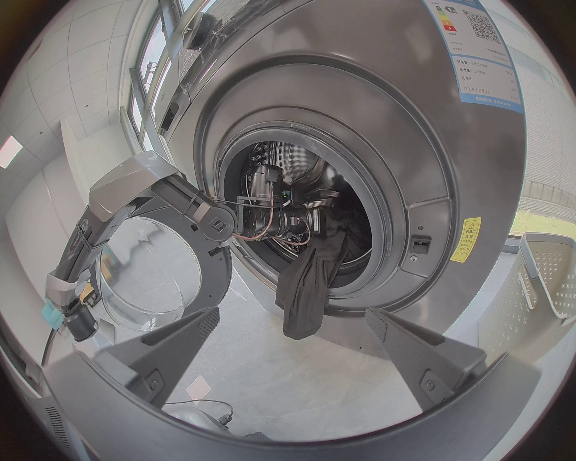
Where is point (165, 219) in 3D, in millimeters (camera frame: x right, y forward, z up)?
(-269, 287, 24)

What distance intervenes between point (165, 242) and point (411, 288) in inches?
18.47

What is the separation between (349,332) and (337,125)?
438 mm

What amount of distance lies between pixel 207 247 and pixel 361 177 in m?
0.347

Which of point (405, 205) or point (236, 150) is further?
point (236, 150)

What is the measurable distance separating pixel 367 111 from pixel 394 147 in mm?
37

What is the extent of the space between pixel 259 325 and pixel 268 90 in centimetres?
73.1

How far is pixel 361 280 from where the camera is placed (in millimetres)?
217

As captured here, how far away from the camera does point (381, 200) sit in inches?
5.52

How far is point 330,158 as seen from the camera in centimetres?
14.2

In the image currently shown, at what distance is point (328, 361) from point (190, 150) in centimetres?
68.5

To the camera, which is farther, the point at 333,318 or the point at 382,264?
the point at 333,318

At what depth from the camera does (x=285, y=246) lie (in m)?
0.418

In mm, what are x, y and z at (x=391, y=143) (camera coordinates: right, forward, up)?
(85, 105, 72)

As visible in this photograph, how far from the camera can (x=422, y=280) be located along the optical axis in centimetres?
15.4

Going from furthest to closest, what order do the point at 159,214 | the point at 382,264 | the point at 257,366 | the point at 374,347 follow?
the point at 257,366, the point at 374,347, the point at 159,214, the point at 382,264

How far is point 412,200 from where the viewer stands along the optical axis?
122 mm

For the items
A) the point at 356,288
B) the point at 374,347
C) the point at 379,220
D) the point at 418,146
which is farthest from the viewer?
the point at 374,347

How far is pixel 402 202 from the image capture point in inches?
5.09

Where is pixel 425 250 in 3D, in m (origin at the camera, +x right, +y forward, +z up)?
(0.149, 0.136, -0.022)

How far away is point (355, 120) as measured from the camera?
0.110 m

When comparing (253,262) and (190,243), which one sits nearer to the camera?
(190,243)

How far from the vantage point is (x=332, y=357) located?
16.25 inches
